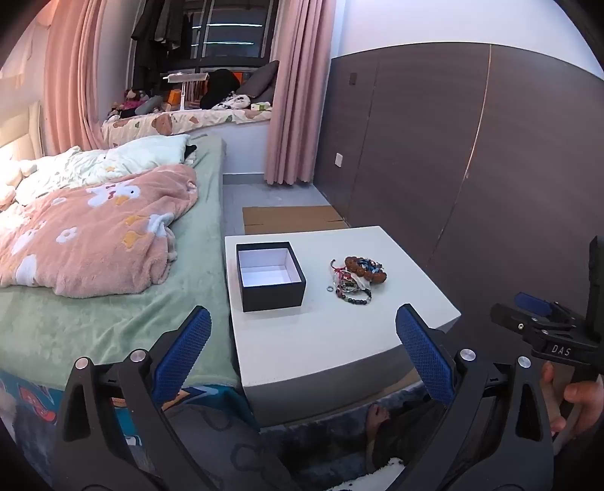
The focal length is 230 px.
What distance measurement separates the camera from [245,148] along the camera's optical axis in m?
1.815

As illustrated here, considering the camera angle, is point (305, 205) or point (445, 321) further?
point (305, 205)

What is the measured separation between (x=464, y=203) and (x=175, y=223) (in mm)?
968

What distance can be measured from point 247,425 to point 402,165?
1147mm

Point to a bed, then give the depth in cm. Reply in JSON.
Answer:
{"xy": [113, 325], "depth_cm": 28.4}

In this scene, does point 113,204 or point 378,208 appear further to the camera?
point 378,208

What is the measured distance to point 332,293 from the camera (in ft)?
1.446

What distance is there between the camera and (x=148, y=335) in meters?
0.295

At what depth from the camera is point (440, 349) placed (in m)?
0.073

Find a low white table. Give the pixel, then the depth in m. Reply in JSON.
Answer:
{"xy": [340, 340], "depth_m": 0.349}

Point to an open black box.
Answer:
(270, 278)

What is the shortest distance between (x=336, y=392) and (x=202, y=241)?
453 mm

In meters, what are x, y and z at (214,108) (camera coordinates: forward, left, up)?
(1.646, 0.740, 1.133)

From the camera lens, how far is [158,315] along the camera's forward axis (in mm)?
333

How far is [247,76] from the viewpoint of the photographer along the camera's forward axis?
2.139 meters

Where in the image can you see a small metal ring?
[329,289]

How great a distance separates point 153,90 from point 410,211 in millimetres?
2782

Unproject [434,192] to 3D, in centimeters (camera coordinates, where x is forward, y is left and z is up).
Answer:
(84.7, -55.9, 21.0)

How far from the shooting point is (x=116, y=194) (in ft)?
1.566

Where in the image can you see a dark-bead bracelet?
(357, 301)

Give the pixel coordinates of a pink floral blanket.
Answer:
(94, 234)

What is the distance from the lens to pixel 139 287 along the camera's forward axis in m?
0.355

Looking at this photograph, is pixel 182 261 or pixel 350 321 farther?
pixel 182 261
